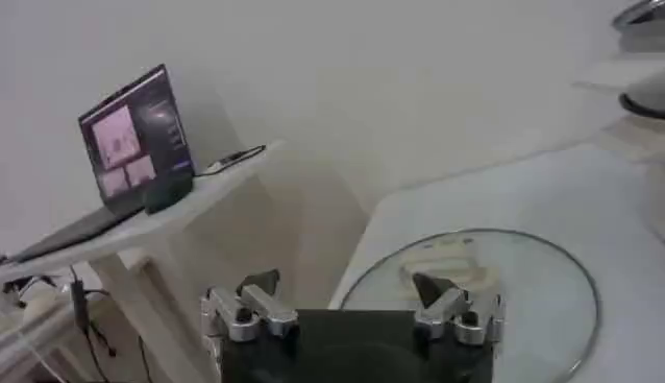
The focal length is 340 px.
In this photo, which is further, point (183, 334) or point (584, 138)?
point (183, 334)

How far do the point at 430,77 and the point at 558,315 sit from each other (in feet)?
1.584

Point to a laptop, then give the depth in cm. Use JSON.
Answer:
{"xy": [136, 141], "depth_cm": 80.6}

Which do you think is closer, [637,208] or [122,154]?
[637,208]

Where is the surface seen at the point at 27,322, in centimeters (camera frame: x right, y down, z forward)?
(-90.2, 38.8, 100.4)

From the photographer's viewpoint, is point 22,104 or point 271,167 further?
point 22,104

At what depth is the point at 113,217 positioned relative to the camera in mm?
611

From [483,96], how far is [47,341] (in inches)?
51.33

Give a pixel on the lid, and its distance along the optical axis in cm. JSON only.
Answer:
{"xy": [520, 304], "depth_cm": 35.8}

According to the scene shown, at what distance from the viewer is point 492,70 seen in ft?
2.059

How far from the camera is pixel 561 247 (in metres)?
0.395

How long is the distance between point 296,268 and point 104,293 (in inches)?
22.79

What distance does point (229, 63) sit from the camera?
809 mm

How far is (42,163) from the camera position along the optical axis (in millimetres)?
1236

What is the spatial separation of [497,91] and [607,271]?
394mm

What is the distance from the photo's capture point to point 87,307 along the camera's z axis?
3.224 feet

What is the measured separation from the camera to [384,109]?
0.727 metres

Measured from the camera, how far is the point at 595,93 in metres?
0.585

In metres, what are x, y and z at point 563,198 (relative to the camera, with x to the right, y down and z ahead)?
(0.329, 0.010, 0.489)
